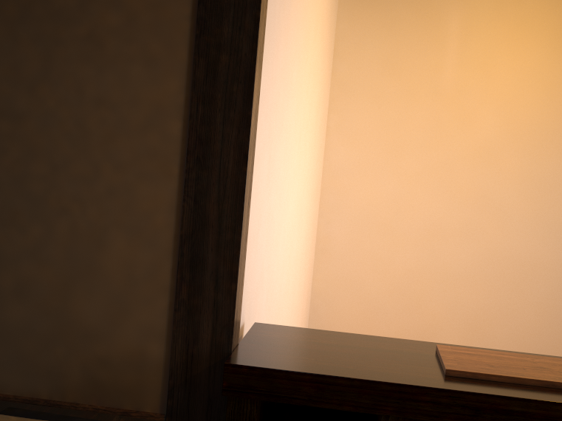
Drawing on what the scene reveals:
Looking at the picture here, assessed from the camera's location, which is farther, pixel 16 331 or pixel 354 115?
pixel 354 115

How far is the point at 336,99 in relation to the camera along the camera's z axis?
5.36m

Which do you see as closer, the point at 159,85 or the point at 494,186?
the point at 159,85

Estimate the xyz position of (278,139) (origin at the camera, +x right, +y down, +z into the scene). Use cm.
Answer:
(-1, -29, 269)

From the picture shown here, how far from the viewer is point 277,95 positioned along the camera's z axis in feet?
8.38

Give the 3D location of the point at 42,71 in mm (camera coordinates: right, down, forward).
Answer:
(-704, -410, 1974)

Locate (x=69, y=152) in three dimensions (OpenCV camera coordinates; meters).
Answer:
(-0.63, -0.17, 1.98)

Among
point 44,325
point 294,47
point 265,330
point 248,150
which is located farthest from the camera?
point 294,47

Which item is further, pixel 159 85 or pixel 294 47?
pixel 294 47

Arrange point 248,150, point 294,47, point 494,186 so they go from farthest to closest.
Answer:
point 494,186 → point 294,47 → point 248,150

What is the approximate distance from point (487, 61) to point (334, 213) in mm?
1731

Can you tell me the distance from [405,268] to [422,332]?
1.84 feet

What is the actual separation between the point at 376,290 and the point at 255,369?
3.70m

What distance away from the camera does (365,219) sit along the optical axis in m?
5.39

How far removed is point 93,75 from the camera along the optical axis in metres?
1.95

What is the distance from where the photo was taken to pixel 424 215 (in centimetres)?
532

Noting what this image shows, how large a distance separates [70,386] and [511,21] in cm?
446

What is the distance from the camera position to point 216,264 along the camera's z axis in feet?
6.32

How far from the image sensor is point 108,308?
1.99 metres

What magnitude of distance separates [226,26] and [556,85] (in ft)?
13.2

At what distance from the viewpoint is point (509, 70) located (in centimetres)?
515

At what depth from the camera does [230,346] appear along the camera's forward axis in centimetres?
194

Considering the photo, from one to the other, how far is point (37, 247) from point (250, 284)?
735mm
